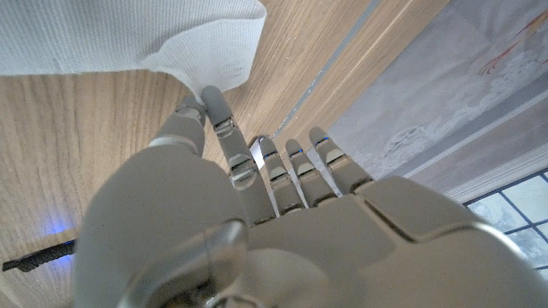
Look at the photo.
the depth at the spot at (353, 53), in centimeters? It's 32.0 centimeters away.
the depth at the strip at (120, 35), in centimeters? It's 11.5 centimeters away.
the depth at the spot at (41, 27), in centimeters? It's 9.4 centimeters away.
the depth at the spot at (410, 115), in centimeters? It's 45.6 centimeters away.
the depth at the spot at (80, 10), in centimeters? It's 9.8 centimeters away.
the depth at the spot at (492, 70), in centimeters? It's 38.7 centimeters away.
